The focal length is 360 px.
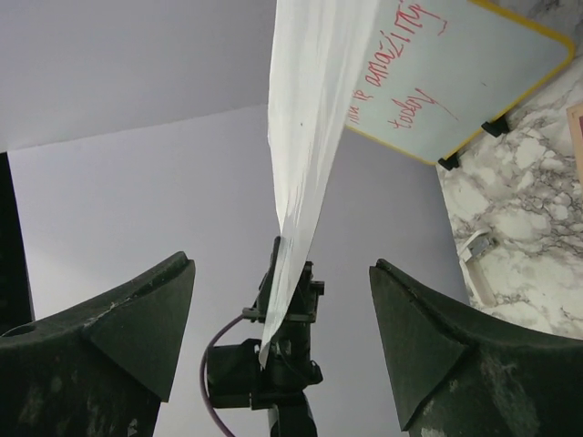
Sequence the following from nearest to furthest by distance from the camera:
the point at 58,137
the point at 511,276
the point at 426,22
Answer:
1. the point at 426,22
2. the point at 511,276
3. the point at 58,137

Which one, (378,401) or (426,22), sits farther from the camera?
(378,401)

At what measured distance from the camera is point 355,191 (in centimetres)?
83.3

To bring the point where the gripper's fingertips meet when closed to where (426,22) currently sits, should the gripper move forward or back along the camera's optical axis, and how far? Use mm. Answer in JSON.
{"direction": "forward", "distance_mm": 297}

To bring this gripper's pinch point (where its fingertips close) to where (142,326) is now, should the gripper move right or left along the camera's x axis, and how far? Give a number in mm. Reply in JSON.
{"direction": "left", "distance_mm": 40}

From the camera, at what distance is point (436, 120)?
0.604 m

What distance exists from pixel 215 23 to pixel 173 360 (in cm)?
56.9

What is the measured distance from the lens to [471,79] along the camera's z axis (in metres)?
0.499

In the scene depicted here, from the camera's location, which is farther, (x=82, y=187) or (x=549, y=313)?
(x=82, y=187)

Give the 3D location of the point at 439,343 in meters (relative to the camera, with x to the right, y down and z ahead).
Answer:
(0.034, 0.029, 0.083)

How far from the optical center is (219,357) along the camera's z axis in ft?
1.402

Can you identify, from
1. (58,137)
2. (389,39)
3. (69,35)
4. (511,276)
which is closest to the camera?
(389,39)

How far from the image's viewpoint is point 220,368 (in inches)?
16.64

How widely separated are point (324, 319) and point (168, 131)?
556 mm

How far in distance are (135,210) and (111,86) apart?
26.4 centimetres

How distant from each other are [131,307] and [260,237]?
0.707m

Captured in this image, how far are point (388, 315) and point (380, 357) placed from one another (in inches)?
29.26

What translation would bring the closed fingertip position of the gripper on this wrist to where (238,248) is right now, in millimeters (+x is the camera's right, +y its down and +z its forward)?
(-120, 43, 650)

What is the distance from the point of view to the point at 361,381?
788 mm

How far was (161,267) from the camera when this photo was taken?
13.1cm

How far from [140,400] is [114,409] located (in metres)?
0.017

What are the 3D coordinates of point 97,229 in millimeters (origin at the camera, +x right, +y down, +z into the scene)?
(-433, 19, 781)

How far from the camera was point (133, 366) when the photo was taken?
3.96 inches

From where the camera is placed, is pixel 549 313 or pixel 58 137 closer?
pixel 549 313

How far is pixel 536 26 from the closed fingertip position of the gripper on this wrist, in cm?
44.4

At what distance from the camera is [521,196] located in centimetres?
55.6

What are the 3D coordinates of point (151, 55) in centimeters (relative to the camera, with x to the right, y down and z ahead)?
(-24.6, -28.4, 60.9)
